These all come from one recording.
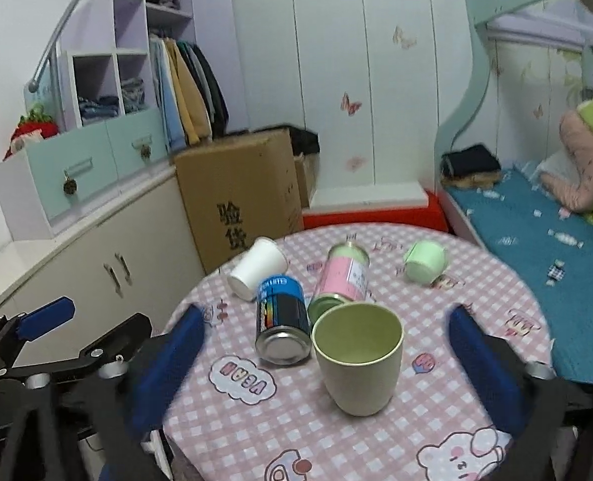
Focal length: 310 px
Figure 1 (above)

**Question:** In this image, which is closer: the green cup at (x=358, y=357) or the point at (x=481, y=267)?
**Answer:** The green cup at (x=358, y=357)

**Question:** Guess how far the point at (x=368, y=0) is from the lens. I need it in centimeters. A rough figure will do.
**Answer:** 131 cm

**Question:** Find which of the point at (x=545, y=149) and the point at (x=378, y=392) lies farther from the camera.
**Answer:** The point at (x=545, y=149)

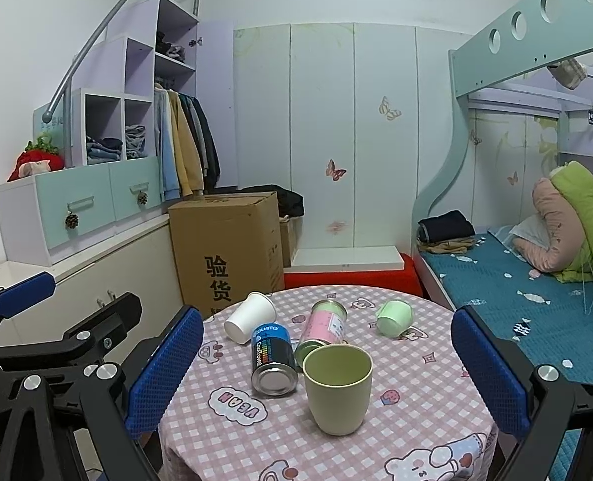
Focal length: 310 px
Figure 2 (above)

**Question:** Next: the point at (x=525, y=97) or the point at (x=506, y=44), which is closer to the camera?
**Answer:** The point at (x=506, y=44)

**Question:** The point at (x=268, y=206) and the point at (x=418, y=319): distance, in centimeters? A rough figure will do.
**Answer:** 95 cm

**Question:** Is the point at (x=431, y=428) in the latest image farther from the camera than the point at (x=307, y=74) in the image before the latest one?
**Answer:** No

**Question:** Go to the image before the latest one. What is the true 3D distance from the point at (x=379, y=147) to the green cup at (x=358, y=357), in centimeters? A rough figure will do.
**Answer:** 163 cm

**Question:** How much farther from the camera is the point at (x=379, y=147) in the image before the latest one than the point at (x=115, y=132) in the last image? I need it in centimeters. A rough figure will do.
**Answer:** 61 cm

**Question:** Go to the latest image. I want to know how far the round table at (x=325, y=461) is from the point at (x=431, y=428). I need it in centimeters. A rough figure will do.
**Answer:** 14 cm

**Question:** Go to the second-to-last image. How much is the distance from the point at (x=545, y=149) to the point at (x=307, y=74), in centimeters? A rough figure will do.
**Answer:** 161 cm

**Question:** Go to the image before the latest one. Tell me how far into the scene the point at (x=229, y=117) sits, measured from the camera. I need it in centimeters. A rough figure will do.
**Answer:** 171 cm

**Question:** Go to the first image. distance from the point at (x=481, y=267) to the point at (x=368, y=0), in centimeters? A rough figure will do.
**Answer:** 164 cm

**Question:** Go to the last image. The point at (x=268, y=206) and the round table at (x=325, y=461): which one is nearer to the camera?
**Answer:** The round table at (x=325, y=461)

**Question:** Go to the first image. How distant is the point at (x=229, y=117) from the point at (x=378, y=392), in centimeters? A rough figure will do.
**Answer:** 177 cm

